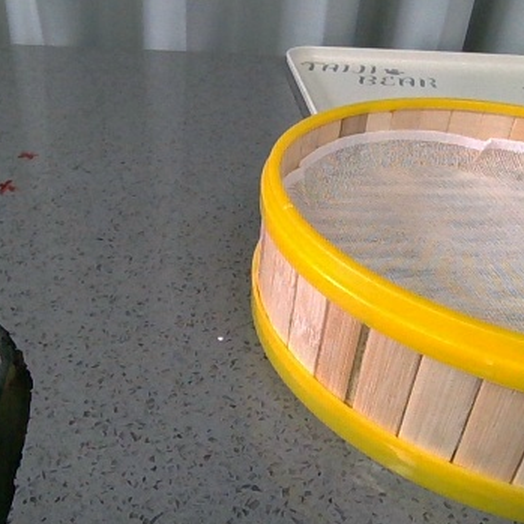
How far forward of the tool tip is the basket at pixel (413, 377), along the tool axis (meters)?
Estimated 0.062 meters.
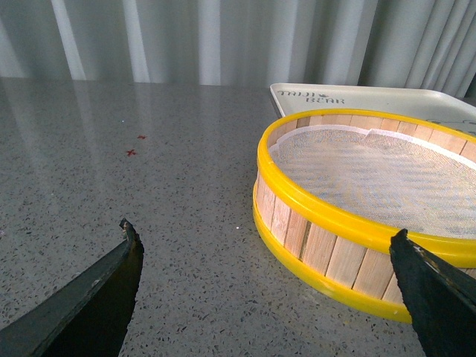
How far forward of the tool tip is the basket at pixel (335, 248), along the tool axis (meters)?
Estimated 0.061 meters.
